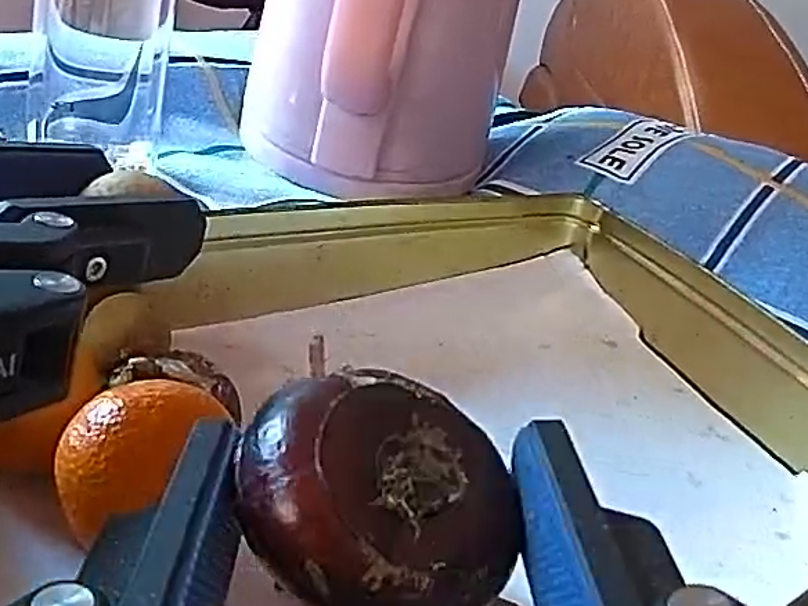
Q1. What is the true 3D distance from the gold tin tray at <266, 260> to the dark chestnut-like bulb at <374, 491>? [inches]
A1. Somewhere around 7.5 inches.

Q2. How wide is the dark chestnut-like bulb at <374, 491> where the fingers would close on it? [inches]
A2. Around 1.6 inches, I'd say.

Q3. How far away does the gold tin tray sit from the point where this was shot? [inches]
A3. Close to 11.4 inches.

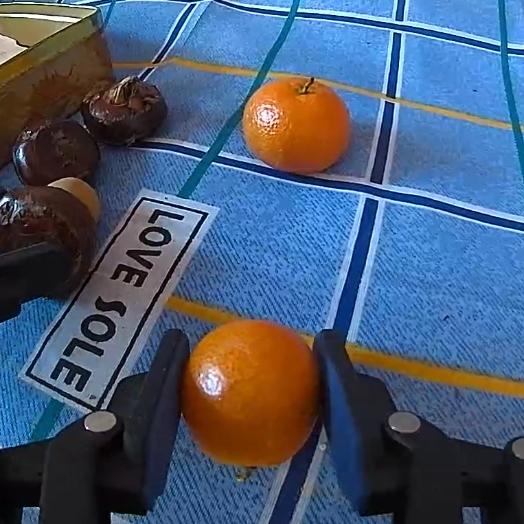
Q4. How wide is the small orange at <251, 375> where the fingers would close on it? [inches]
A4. Around 1.3 inches, I'd say.

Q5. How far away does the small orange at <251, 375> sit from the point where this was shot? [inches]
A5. Close to 3.6 inches.

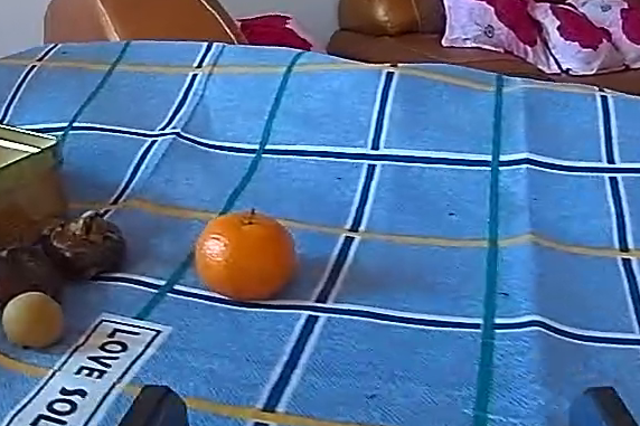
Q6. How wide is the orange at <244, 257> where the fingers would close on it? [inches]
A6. Around 1.9 inches, I'd say.

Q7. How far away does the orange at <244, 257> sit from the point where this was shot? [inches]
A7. Close to 12.2 inches.

